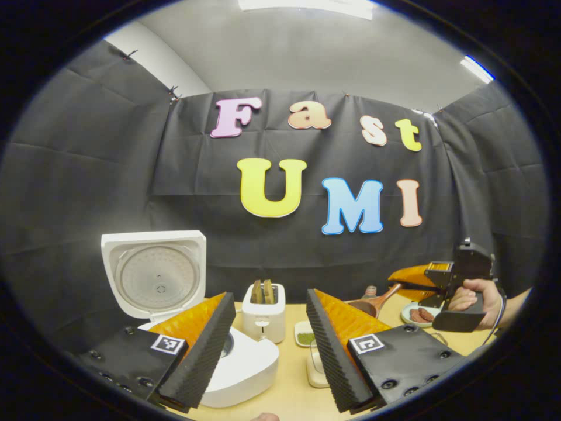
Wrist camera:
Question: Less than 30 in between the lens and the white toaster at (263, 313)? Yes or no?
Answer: yes

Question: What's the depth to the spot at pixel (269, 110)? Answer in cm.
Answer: The spot at pixel (269, 110) sits about 96.0 cm away.

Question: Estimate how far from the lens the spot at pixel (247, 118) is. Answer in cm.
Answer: 94.7 cm or so.

